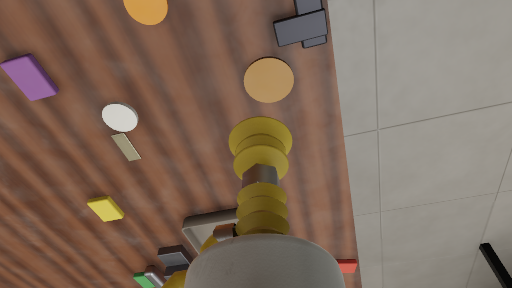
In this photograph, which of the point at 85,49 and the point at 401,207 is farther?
the point at 401,207

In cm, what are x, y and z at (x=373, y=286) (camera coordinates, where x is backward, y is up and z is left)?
(-234.0, -104.7, -86.4)

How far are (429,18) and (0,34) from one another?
1.186 m

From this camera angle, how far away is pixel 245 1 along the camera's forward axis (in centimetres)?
32.8

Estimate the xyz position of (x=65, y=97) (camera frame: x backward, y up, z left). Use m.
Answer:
(-0.401, 0.059, 0.240)

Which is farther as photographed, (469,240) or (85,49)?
(469,240)

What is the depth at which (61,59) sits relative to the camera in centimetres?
36.8

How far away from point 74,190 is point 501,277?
7.363 feet

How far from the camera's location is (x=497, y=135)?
1423 mm

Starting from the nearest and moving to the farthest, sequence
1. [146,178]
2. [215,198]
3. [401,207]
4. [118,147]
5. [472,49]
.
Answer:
[118,147], [146,178], [215,198], [472,49], [401,207]

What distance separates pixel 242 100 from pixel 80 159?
10.32 inches

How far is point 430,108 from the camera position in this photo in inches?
52.27

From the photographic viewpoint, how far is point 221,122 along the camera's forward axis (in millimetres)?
428

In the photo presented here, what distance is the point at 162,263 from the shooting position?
0.661m

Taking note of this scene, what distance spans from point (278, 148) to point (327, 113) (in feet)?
1.062

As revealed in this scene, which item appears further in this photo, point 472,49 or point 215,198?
point 472,49

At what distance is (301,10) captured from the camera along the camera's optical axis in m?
0.325

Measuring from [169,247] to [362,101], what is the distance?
98.9 centimetres

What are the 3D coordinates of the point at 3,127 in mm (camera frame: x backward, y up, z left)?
(-431, 22, 342)

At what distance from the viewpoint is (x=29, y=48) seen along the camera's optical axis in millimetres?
359

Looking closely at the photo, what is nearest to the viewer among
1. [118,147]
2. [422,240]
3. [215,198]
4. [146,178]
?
[118,147]

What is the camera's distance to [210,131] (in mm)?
437

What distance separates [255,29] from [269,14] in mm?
22
